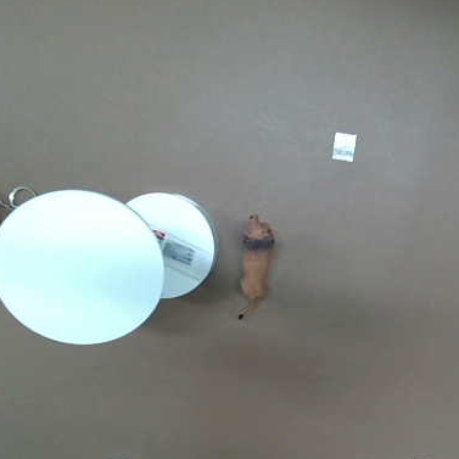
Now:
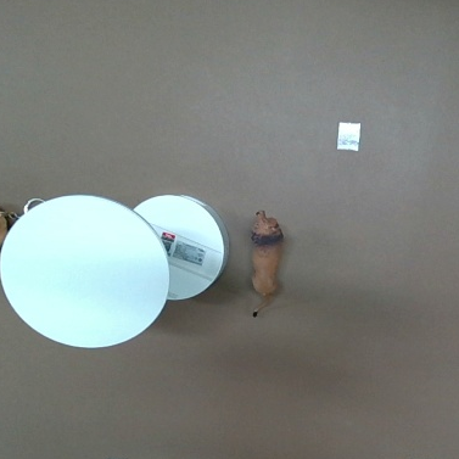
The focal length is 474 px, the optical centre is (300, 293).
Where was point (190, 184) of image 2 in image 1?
[183, 183]
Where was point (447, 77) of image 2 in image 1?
[443, 96]
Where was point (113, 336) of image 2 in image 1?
[104, 334]
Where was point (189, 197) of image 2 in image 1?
[182, 196]
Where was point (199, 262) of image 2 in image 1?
[188, 262]
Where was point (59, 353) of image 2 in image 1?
[37, 346]
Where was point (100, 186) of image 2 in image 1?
[91, 179]
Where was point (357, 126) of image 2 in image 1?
[353, 137]
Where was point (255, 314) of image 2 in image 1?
[240, 317]
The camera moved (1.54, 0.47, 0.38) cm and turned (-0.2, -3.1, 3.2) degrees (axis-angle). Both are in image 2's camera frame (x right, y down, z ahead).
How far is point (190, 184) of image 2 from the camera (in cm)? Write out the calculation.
Match in image 1: (183, 183)
Lens distortion: small
Corrected for the turn = (183, 183) rotated by (0.2, 3.1, -3.2) degrees = (204, 189)
Shift in x = 204 − 190 = 14 px
Pixels from centre = 204 − 300 = -96 px
Depth = (focal length × move right − pixels from centre × move ahead) / shift = (474 × 1.54 − (-96) × 0.38) / 14 = (729.96 − (-36.48)) / 14 = 766.44 / 14 = 54.7 cm
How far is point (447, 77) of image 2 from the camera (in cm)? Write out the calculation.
Match in image 1: (443, 96)
Lens distortion: small
Corrected for the turn = (443, 96) rotated by (0.2, 3.1, -3.2) degrees = (460, 82)
Shift in x = 460 − 447 = 13 px
Pixels from centre = 460 − 300 = 160 px
Depth = (focal length × move right − pixels from centre × move ahead) / shift = (474 × 1.54 − 160 × 0.38) / 13 = (729.96 − 60.8) / 13 = 669.16 / 13 = 51.5 cm
